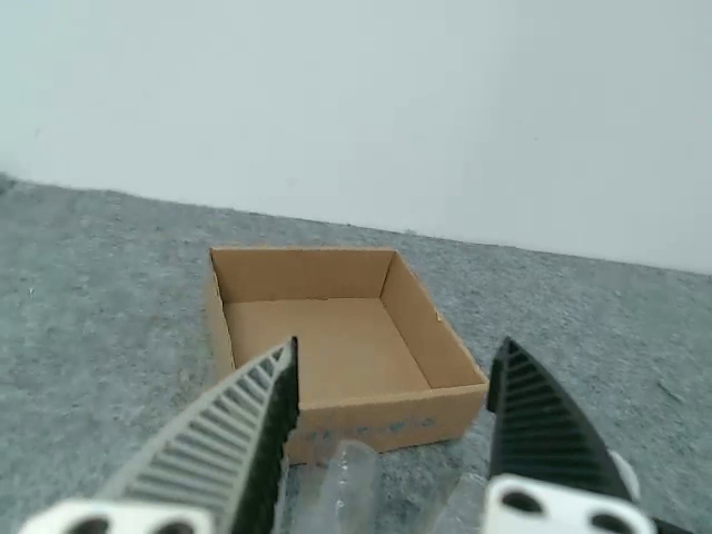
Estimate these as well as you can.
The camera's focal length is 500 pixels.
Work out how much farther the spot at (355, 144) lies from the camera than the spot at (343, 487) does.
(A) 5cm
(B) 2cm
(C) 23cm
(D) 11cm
C
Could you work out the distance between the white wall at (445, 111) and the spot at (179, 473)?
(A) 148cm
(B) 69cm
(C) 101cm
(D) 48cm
D
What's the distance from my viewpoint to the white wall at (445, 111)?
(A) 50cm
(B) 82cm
A
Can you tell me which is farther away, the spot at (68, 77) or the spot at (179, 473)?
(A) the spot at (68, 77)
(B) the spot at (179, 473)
A
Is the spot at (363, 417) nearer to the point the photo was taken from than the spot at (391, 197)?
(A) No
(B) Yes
B
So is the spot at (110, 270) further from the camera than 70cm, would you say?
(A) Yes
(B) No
B
